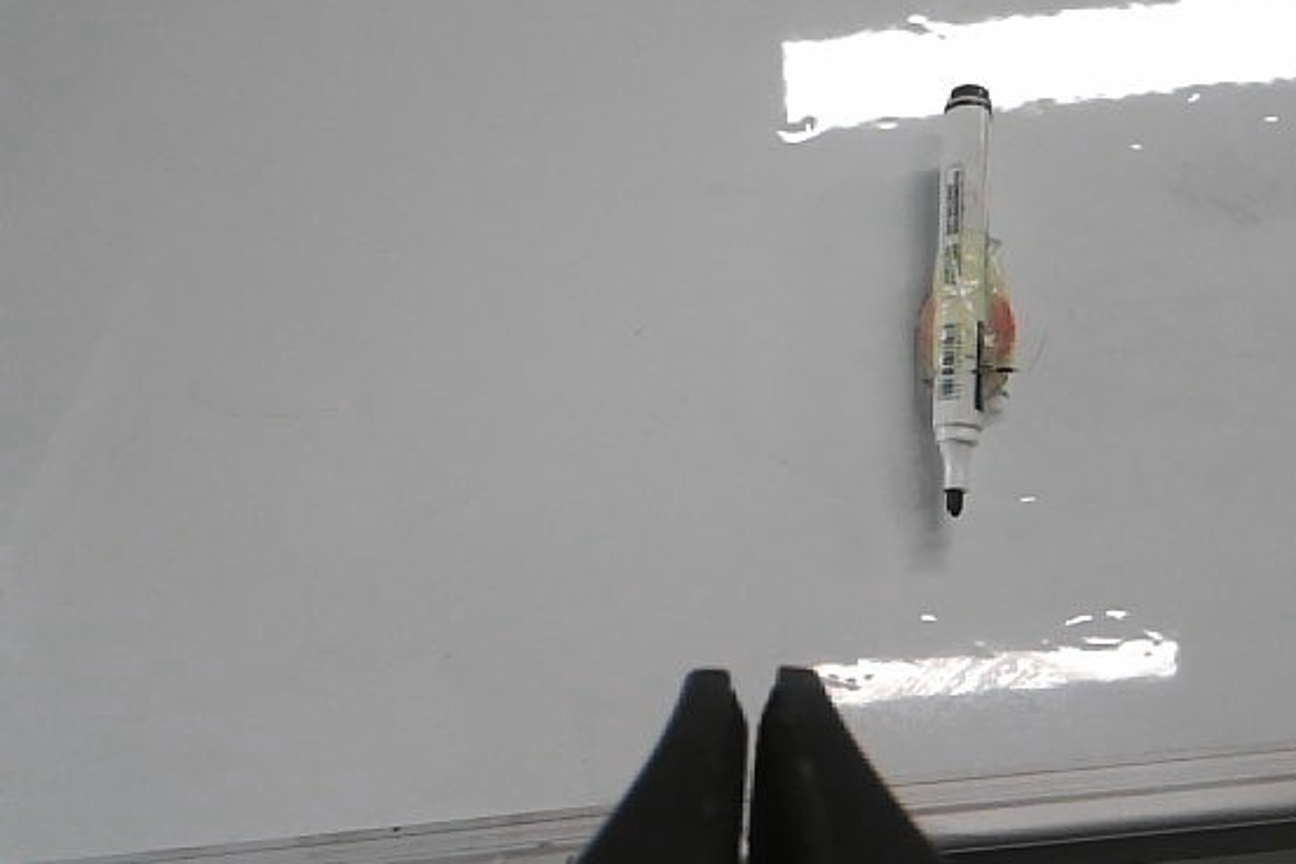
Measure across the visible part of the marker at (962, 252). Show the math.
True span ≈ 13.2 cm
Edge pixels: (945, 501), (974, 85)
Span in the image = √((974 − 945)² + (501 − 85)²) = 417 px
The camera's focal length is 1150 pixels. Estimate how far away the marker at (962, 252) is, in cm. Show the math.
Depth = focal length × true span / span in the image = 1150 × 13.2 / 417 = 36.4 cm
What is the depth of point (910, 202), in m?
0.383
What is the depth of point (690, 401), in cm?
36.1
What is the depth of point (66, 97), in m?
0.390
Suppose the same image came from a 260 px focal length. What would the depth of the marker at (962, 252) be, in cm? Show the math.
Depth = focal length × true span / span in the image = 260 × 13.2 / 417 = 8.2 cm
